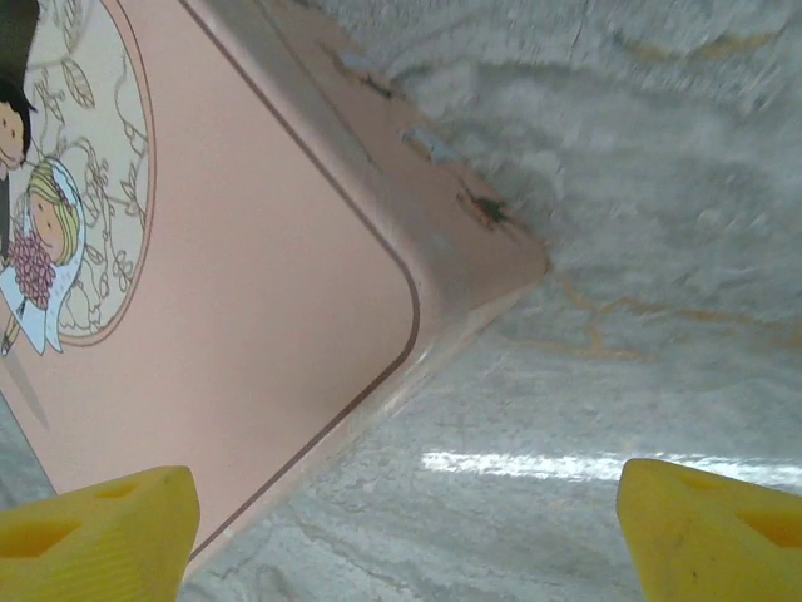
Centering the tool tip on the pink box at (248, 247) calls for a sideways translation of 3.5cm left.
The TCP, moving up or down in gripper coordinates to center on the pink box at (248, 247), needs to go 3.6cm up.
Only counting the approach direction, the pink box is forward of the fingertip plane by 3.5cm.
